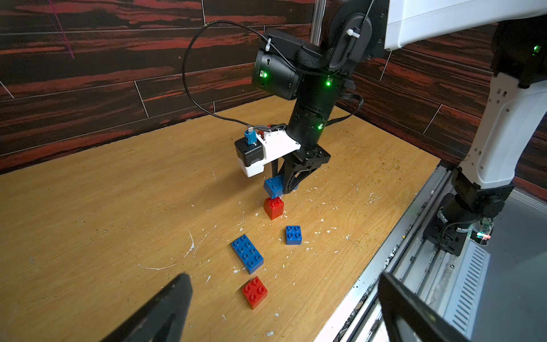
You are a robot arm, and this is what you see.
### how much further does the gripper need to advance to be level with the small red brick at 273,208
28 centimeters

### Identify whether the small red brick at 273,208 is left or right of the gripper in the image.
left

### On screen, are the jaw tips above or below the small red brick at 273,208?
below

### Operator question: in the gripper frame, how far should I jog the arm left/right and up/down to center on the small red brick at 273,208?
1 centimeter left, 17 centimeters down

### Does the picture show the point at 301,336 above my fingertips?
no

